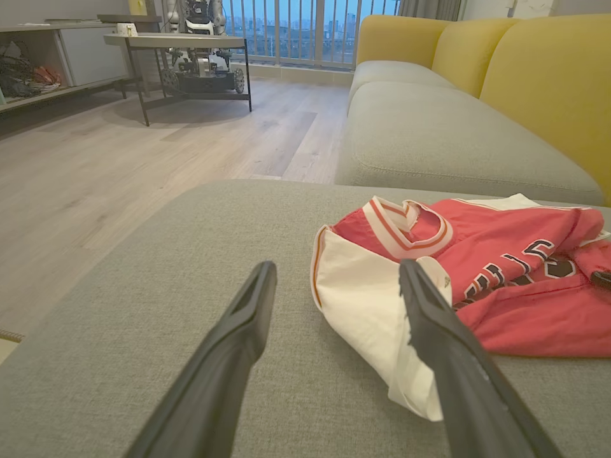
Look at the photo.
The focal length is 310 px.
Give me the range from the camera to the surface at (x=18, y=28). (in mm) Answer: Roughly 1542 millimetres from the viewpoint.
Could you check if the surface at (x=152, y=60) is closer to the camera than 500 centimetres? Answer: Yes
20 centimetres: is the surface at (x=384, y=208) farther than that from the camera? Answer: Yes
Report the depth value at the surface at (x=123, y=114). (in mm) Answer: About 2001 millimetres.
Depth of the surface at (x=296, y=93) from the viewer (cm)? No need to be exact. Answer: 262 centimetres from the camera.
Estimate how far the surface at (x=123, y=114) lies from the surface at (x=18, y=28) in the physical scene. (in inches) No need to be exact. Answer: Roughly 24 inches in a straight line.
